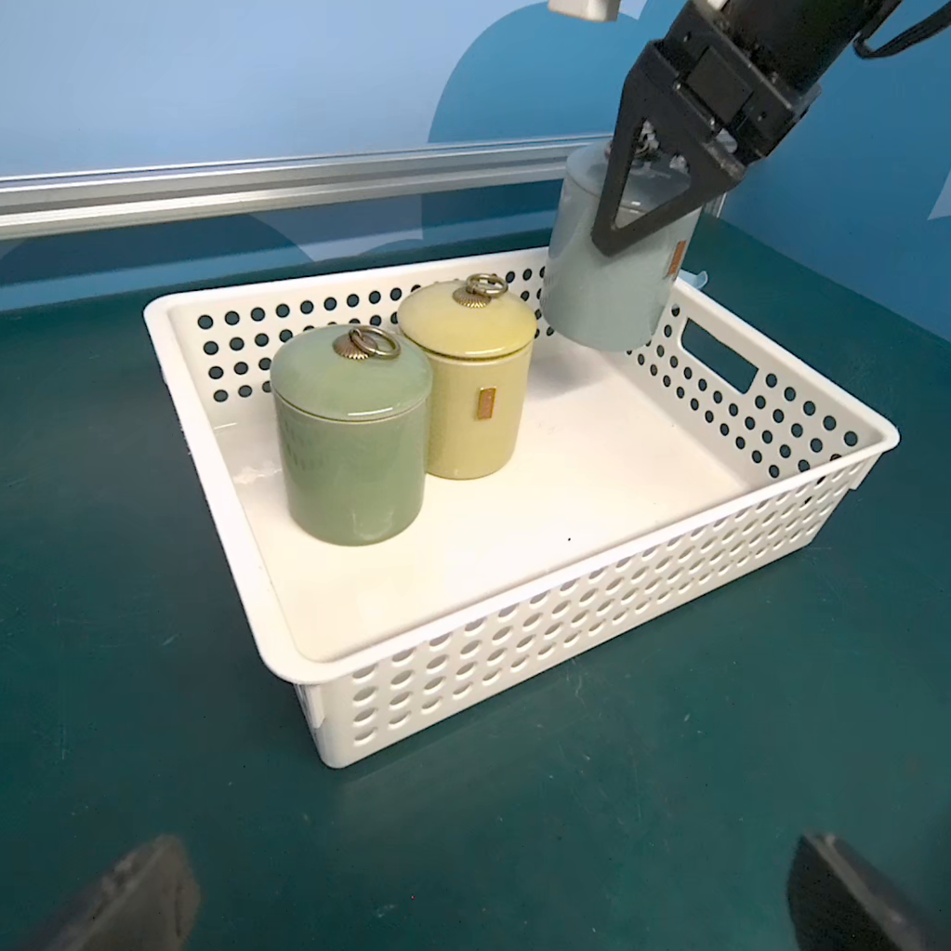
Query: Report the distance the white perforated basket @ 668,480 lies ahead of the fingertips along the gripper's heading.
Result: 30.0 centimeters
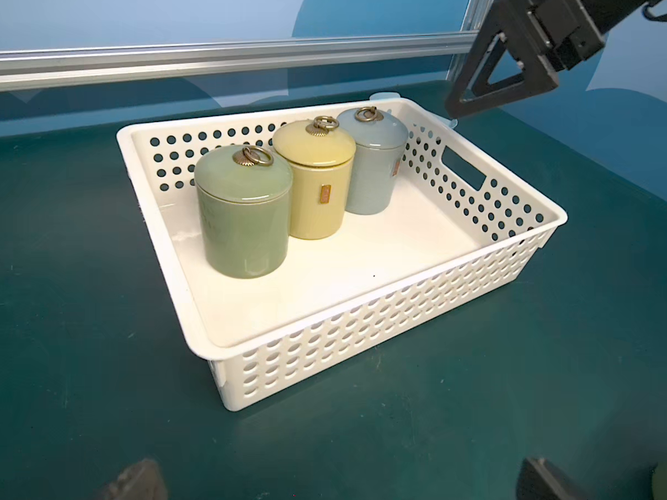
Query: Report the distance the green canister @ 244,178 lies ahead of the fingertips along the gripper's heading.
Result: 21.7 centimeters
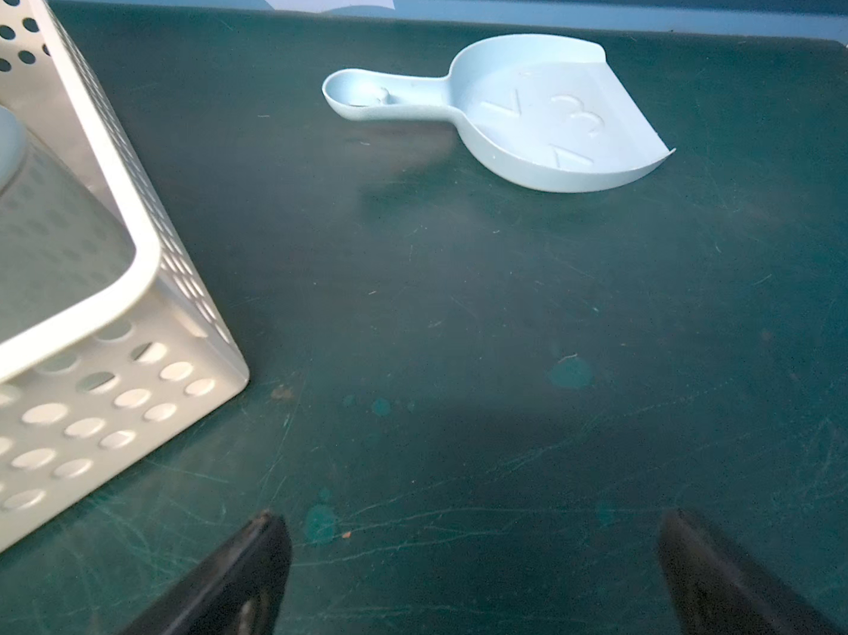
Query: Report the distance the white perforated basket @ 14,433 lies ahead of the fingertips along the gripper's heading.
Result: 2.8 centimeters
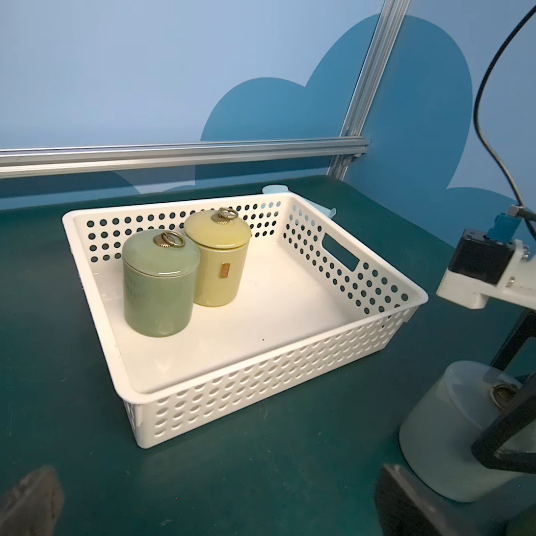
Query: Report the distance the white perforated basket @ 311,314 lies ahead of the fingertips along the gripper's heading.
Result: 29.6 centimeters
